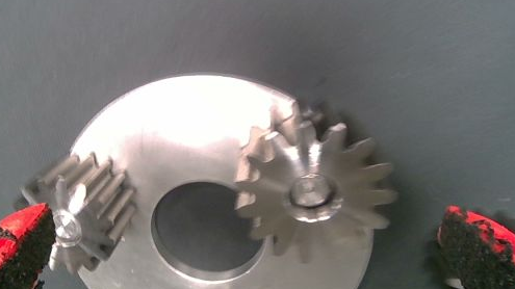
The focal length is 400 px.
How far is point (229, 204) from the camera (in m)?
0.173
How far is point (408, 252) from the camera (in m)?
0.171
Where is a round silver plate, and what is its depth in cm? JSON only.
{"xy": [177, 132], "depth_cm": 16.0}
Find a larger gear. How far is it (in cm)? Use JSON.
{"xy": [306, 187], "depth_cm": 12.9}
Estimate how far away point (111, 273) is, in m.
0.185
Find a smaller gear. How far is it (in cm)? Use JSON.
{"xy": [88, 198], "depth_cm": 14.8}
